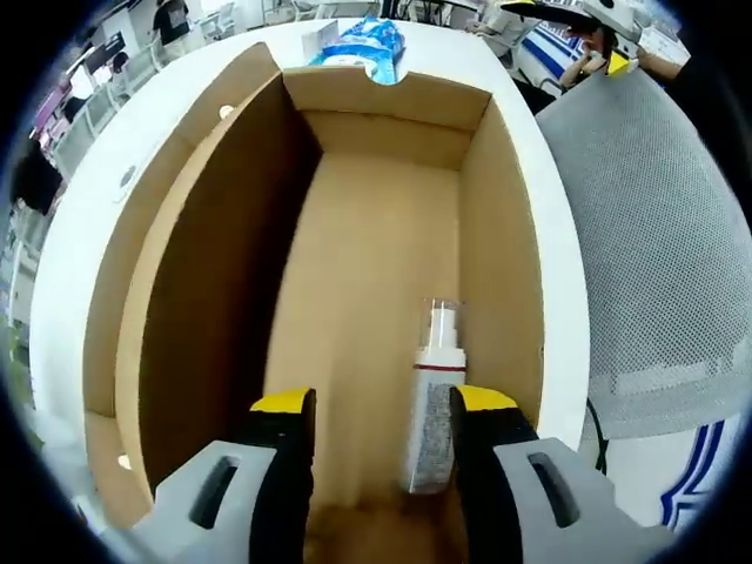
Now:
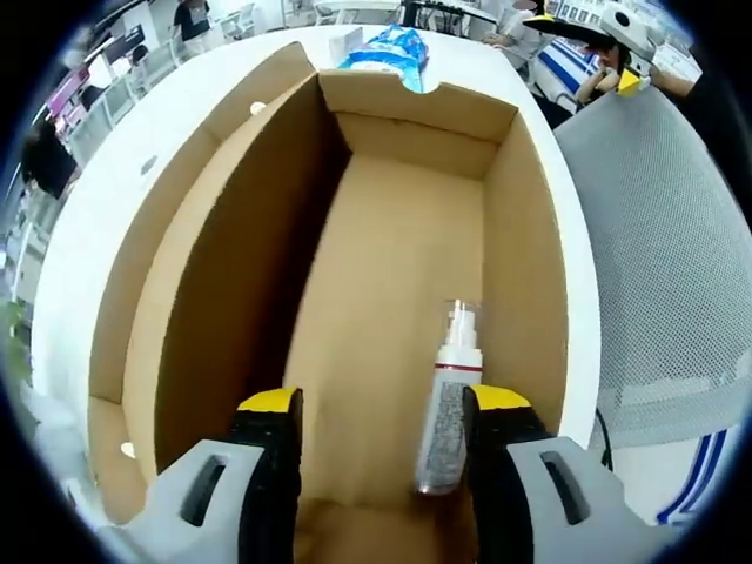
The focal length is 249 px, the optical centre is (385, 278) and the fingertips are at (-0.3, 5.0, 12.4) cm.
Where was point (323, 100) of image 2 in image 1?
[289, 99]
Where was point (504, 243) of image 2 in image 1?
[480, 236]
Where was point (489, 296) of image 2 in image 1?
[464, 291]
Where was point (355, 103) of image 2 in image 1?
[323, 100]
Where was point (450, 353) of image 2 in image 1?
[433, 353]
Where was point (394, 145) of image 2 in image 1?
[366, 140]
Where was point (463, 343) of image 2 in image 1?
[444, 343]
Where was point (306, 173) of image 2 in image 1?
[275, 175]
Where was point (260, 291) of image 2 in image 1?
[233, 299]
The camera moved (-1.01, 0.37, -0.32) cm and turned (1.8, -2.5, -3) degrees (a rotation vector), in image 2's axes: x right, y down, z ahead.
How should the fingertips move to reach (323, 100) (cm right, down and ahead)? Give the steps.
Match in image 1: (289, 99)
Lens distortion: too large to triangulate
Estimated depth ≈ 14.9 cm
Right of the camera ≈ -4.7 cm
Down from the camera ≈ -13.6 cm
Offset = (right, down, depth) − fingertips = (-4.7, -13.6, 14.9) − (-0.3, 5.0, 12.4) = (-4.4, -18.6, 2.5) cm
Between the fingers? no
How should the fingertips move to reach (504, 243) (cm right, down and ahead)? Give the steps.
Match in image 1: (480, 236)
Lens distortion: too large to triangulate
Estimated depth ≈ 14.9 cm
Right of the camera ≈ 7.9 cm
Down from the camera ≈ -2.3 cm
Offset = (right, down, depth) − fingertips = (7.9, -2.3, 14.9) − (-0.3, 5.0, 12.4) = (8.2, -7.3, 2.5) cm
Between the fingers? no
